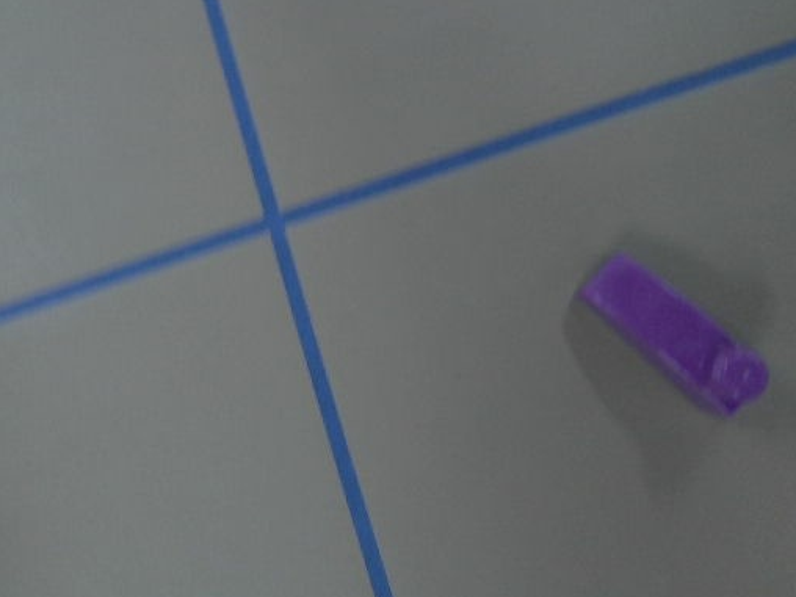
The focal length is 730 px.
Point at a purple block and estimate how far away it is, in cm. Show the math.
Pixel: (721, 373)
Edges: (654, 363), (697, 309)
Size in pixels = √((697 − 654)² + (363 − 309)²) = 69 px
Real size ≈ 3.6 cm
Distance = focal length × real size / size in pixels = 730 × 3.6 / 69 = 38.1 cm
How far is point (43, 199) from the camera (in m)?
0.471
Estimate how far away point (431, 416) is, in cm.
42.3
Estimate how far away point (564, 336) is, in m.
0.421
